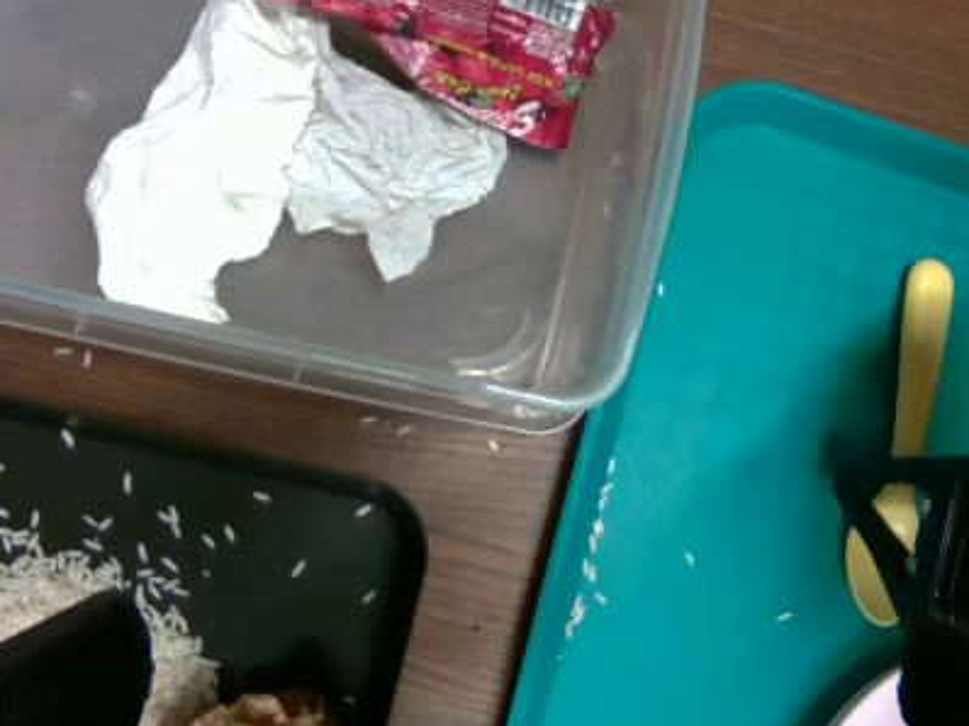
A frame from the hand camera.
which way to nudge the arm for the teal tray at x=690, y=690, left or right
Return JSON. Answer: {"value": "right"}
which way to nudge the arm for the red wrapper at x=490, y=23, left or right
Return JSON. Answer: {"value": "left"}
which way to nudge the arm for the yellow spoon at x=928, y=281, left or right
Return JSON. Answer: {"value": "right"}
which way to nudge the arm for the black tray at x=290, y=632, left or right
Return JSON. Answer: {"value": "left"}
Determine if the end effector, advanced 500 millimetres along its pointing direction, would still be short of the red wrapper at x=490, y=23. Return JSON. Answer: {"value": false}
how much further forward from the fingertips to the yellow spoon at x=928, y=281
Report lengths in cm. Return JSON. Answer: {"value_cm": 25.9}
